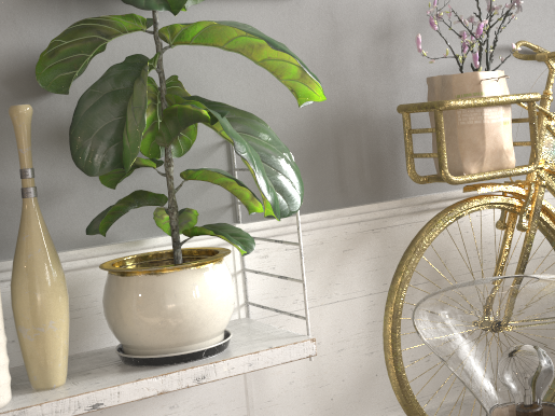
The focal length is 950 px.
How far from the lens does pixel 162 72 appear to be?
1.79 metres

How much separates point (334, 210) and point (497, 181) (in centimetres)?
52

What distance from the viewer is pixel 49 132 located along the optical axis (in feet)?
6.24

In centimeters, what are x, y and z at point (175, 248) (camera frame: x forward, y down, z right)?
(182, 7, -19)

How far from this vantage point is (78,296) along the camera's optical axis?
194 cm

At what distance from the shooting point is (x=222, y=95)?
2068mm

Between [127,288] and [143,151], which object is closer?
[127,288]

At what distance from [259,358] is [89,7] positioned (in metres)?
0.77

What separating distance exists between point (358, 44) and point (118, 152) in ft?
2.57

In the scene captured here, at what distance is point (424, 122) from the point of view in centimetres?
232

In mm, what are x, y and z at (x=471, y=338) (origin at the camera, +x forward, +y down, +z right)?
(1780, 245, 363)

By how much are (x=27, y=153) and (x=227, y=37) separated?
16.4 inches

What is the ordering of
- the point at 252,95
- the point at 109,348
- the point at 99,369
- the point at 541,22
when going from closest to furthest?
the point at 99,369 < the point at 109,348 < the point at 252,95 < the point at 541,22

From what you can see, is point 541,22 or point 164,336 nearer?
point 164,336

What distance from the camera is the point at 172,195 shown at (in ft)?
5.93

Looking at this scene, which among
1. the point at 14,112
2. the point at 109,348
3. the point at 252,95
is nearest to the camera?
the point at 14,112

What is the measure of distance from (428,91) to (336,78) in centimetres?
22

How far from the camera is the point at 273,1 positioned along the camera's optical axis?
2116 mm

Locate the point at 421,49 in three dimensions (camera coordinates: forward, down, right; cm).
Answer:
(213, -36, 33)

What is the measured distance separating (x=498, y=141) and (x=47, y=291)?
1.03 meters

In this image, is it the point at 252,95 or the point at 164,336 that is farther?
the point at 252,95

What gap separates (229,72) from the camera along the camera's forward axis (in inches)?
81.7

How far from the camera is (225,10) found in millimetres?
2064
